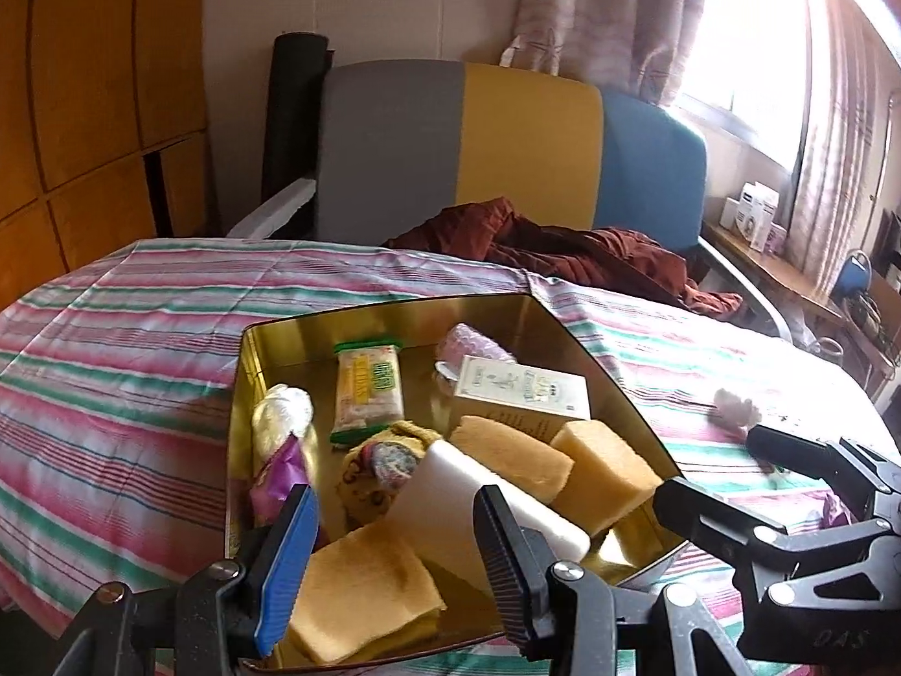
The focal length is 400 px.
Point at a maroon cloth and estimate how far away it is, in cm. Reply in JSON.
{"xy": [566, 253], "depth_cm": 62.9}
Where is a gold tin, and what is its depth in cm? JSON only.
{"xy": [391, 324], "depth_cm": 37.0}
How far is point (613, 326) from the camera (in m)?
0.446
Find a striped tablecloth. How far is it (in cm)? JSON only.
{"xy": [80, 389], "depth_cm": 33.9}
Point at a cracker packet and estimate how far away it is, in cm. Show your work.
Pixel: (368, 389)
Edge pixels: (335, 394), (401, 393)
Size in the image = √((401 - 335)² + (394 - 393)²) = 66 px
True size ≈ 5.3 cm
Distance from the camera = focal length × true size / size in the image = 400 × 5.3 / 66 = 32.1 cm
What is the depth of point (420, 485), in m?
0.195
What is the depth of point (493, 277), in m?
0.516
